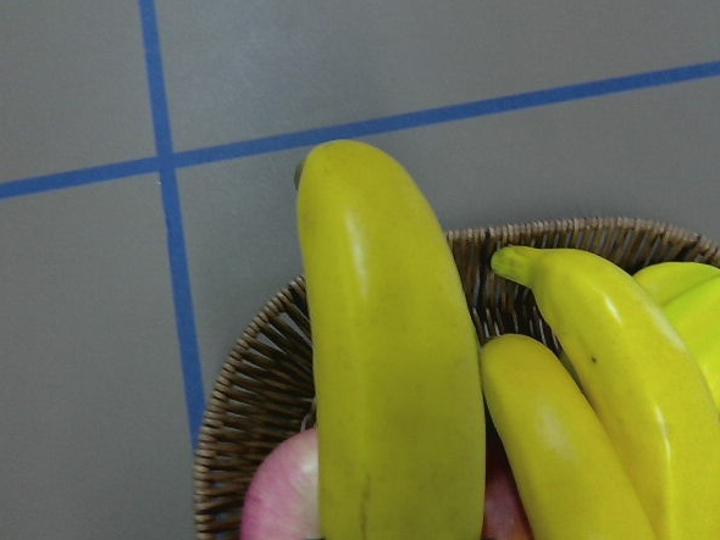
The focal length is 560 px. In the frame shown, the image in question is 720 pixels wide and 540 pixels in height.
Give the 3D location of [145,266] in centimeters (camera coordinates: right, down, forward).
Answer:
(-13.1, -0.2, 34.3)

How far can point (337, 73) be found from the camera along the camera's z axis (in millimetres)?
374

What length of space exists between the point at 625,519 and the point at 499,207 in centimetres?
21.8

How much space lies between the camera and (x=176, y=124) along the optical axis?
14.43 inches

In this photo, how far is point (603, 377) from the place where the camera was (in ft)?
0.586

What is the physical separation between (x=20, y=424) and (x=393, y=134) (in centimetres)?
28.2

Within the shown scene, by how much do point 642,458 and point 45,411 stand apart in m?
0.308

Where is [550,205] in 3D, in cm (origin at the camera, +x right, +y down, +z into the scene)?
(11.7, -4.0, 34.6)

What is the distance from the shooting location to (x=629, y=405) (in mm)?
170

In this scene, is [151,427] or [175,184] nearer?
[151,427]

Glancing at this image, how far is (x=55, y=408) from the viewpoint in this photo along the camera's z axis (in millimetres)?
322

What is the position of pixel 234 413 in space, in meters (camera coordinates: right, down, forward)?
(-0.060, 0.069, 0.269)

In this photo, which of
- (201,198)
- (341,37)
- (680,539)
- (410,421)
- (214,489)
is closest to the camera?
(410,421)

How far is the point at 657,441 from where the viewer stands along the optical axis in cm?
16.4

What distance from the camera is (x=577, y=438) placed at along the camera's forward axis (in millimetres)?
176

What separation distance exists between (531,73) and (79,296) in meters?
0.319

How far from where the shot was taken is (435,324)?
13.5 centimetres

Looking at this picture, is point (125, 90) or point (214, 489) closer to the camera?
point (214, 489)

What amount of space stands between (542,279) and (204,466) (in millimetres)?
169

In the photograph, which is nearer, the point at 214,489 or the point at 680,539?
the point at 680,539

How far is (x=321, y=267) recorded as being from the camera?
0.141 meters

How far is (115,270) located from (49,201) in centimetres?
6.6

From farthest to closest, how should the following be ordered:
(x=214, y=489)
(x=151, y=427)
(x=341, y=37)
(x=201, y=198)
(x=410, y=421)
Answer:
(x=341, y=37) → (x=201, y=198) → (x=151, y=427) → (x=214, y=489) → (x=410, y=421)
